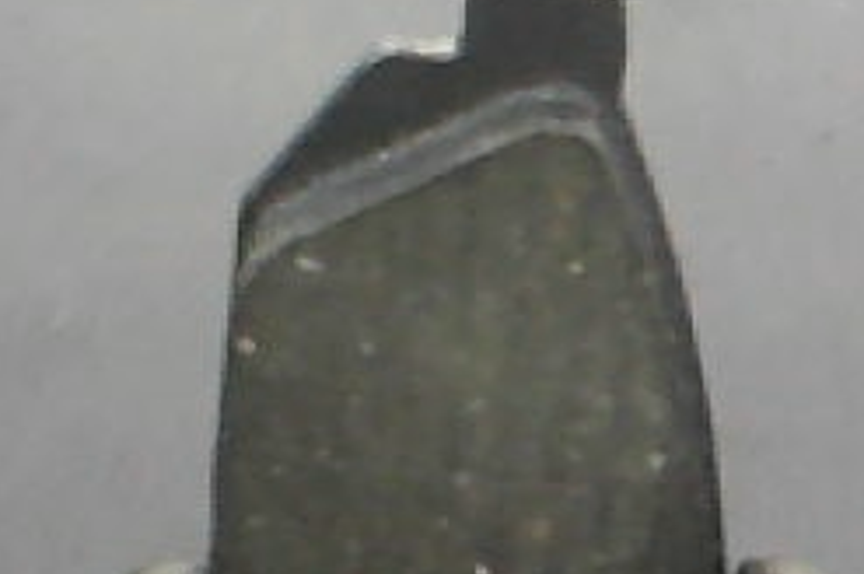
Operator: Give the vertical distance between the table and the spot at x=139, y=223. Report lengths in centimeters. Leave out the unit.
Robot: 0.0
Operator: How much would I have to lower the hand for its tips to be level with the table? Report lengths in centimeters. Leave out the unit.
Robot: 25.5
